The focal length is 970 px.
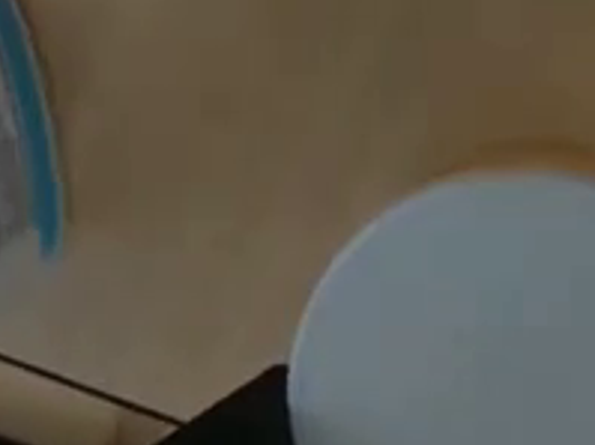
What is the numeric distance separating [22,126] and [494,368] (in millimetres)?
96

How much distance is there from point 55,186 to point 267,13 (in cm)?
4.6

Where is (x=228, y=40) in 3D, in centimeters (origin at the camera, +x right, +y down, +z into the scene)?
(-1.0, -2.8, 15.4)

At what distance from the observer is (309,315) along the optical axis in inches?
3.63

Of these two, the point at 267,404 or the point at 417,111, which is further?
the point at 417,111

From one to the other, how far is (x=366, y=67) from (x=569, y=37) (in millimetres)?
31

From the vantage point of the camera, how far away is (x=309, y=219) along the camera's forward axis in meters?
0.161

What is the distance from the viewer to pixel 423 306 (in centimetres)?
8.9

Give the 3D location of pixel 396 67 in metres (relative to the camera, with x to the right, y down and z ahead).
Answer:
(0.016, -0.024, 0.149)

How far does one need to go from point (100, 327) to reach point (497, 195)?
0.358 feet

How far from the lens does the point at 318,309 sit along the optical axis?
0.092m

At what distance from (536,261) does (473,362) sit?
1.1 centimetres

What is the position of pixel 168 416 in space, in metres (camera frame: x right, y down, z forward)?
(-0.023, 0.036, 0.184)

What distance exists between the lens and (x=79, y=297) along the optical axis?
7.01 inches

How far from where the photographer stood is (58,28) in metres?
0.161

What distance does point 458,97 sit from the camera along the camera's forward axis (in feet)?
0.485

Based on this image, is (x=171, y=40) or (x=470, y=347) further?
(x=171, y=40)

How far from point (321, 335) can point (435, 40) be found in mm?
68

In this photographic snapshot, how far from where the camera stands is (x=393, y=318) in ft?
0.295

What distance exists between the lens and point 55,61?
6.41 inches

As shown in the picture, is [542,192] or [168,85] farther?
[168,85]
